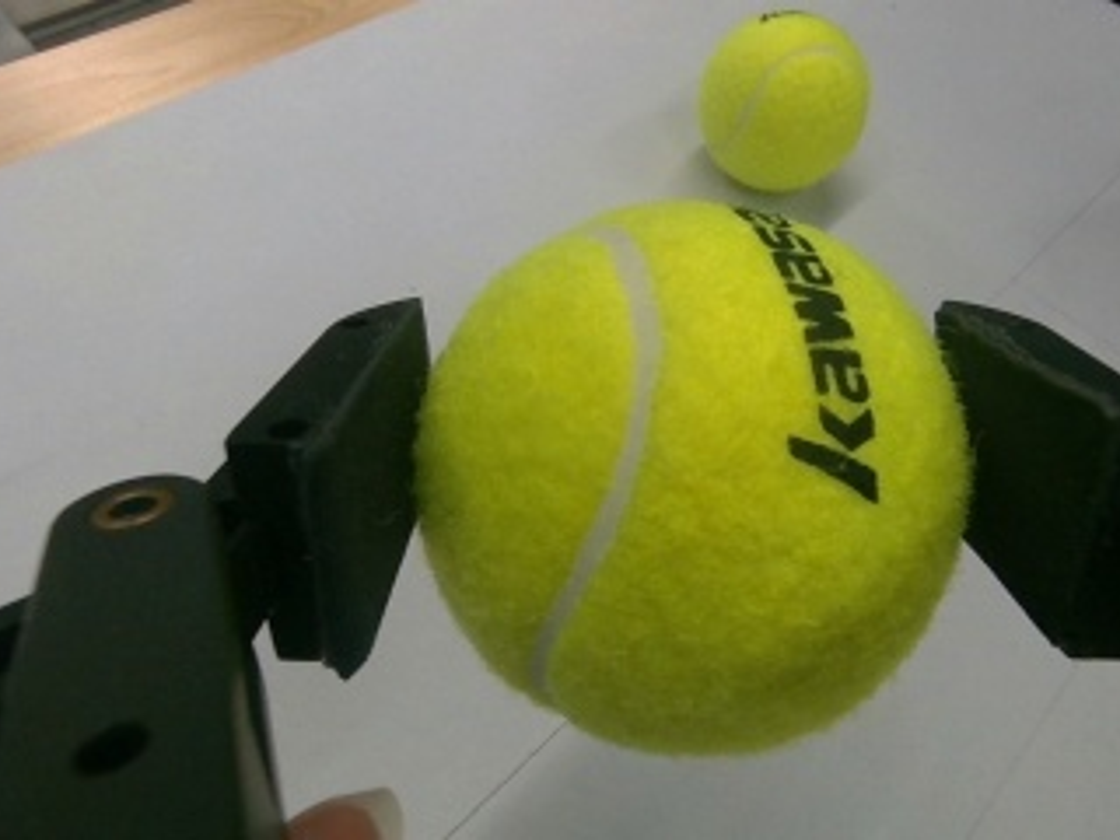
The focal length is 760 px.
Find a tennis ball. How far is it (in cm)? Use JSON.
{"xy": [694, 453], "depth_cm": 6.0}
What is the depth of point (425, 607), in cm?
21.0
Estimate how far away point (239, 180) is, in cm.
29.6
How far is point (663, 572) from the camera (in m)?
0.06
